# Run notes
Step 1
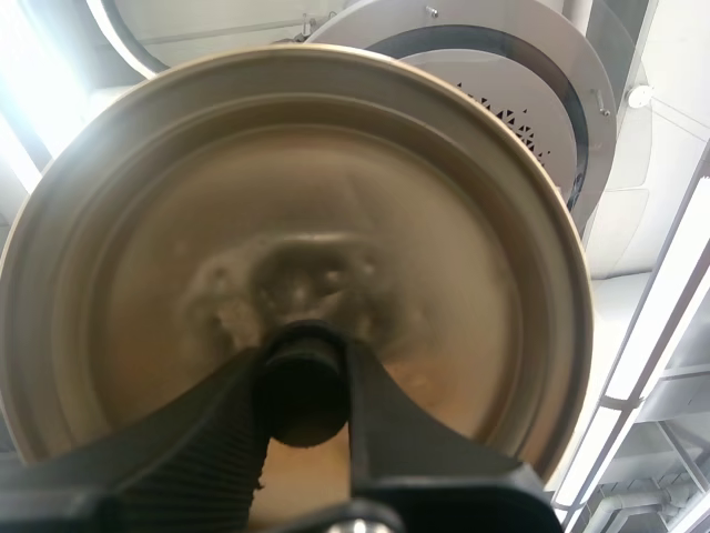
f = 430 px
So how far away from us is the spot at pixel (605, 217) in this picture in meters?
2.00 metres
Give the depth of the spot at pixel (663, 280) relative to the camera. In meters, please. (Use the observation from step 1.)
1.49 metres
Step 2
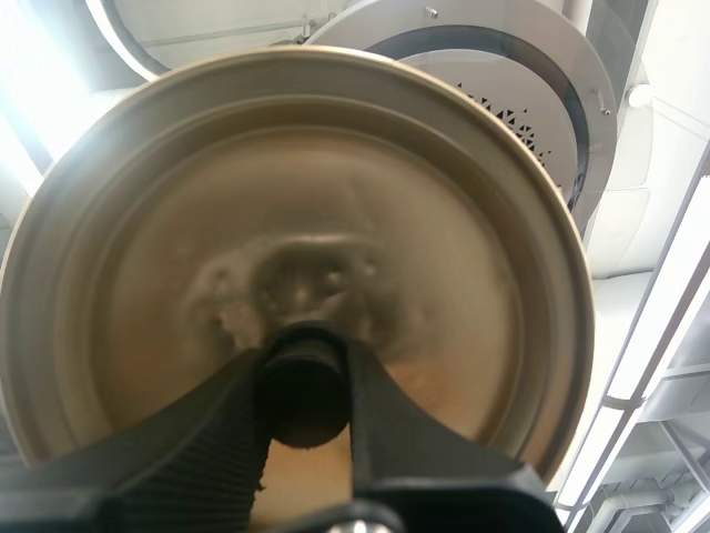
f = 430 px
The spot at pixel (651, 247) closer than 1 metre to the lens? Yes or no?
no
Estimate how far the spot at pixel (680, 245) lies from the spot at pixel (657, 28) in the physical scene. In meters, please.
0.78 metres
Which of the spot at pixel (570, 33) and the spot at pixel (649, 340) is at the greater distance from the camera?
the spot at pixel (649, 340)
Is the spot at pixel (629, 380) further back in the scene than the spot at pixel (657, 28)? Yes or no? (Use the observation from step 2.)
yes
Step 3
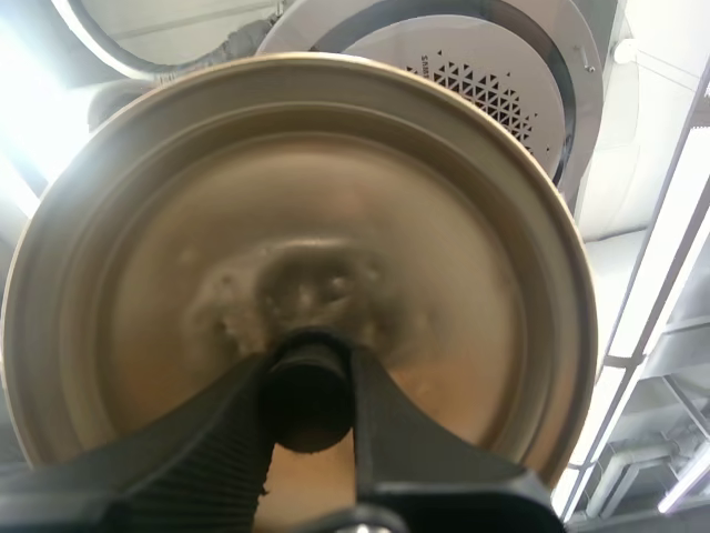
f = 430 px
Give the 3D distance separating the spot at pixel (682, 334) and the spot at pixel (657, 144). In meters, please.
0.87 metres
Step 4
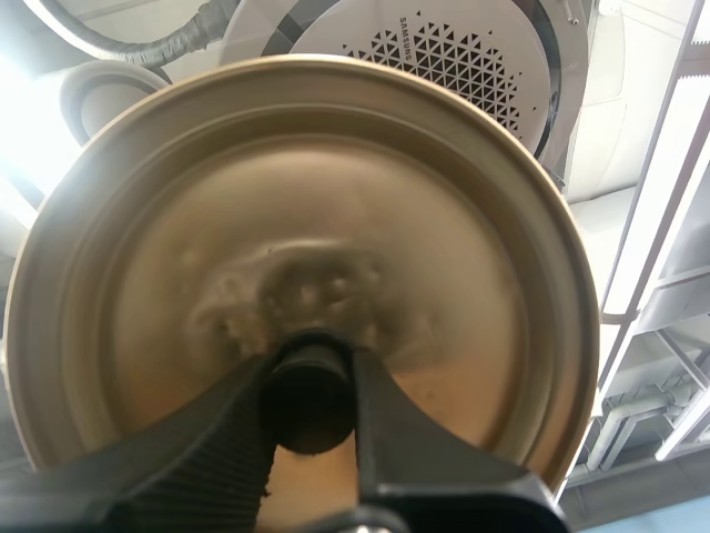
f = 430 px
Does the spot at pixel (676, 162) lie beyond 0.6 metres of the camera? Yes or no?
yes
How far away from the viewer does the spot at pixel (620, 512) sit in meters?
4.21 metres
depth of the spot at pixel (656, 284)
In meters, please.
1.89 metres
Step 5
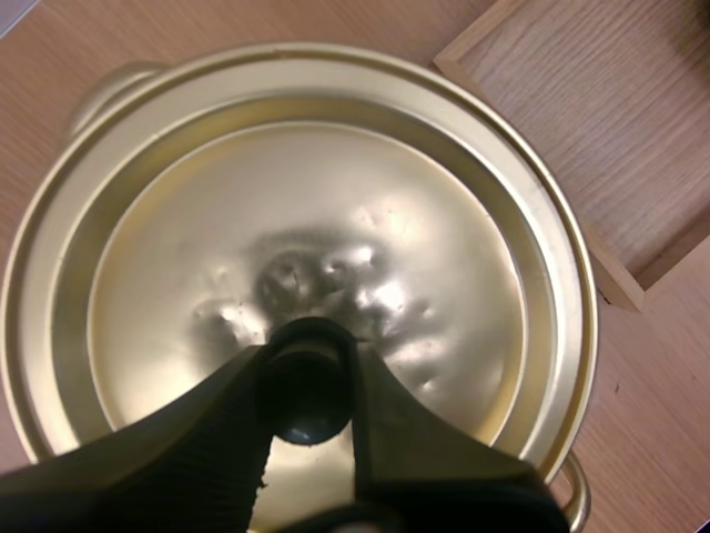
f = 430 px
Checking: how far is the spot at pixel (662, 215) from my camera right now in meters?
0.22 metres
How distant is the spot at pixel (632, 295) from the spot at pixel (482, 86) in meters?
0.13 metres
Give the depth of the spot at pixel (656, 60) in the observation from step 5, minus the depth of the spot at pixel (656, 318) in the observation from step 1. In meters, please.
-1.38 metres
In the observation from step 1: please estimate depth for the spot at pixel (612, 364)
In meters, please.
1.83 metres
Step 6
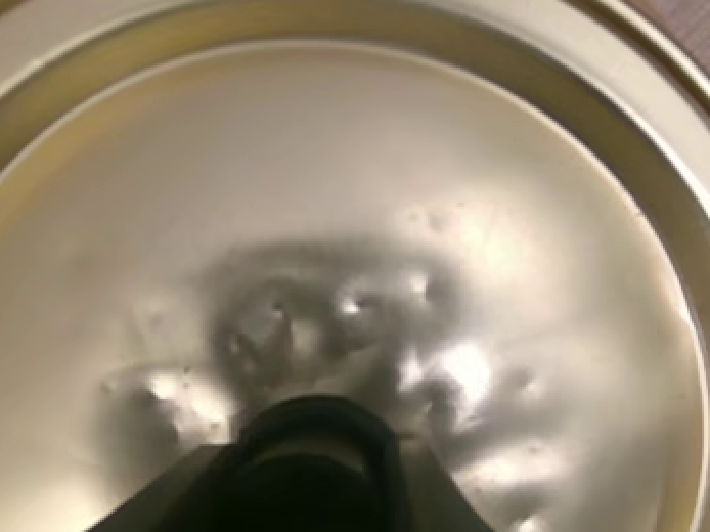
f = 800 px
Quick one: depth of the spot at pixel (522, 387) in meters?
0.14 metres
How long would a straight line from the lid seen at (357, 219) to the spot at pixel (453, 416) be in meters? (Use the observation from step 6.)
0.04 metres
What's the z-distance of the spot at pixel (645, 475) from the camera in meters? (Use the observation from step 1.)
3.16 metres
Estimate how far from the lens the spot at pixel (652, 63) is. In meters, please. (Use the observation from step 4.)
1.95 metres
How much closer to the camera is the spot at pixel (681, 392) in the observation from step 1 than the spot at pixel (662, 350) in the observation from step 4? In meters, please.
1.34 metres
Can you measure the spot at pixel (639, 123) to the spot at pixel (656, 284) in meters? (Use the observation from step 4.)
0.78 metres
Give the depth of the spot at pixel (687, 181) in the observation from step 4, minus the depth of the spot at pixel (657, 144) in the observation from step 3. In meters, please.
-0.54 metres
